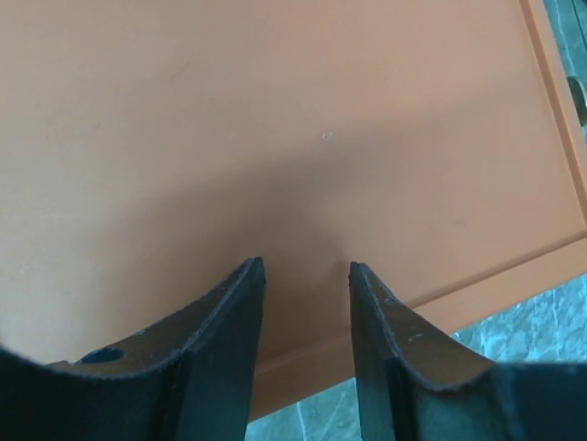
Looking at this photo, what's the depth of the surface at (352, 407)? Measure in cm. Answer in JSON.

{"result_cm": 31.1}

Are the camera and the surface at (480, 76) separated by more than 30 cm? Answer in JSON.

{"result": false}

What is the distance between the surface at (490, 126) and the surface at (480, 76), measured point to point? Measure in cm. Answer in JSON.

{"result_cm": 2.1}

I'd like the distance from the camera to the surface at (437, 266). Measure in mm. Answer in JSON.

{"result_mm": 172}

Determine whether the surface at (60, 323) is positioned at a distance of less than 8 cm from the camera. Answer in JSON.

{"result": false}

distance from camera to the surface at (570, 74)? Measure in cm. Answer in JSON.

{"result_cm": 39.1}

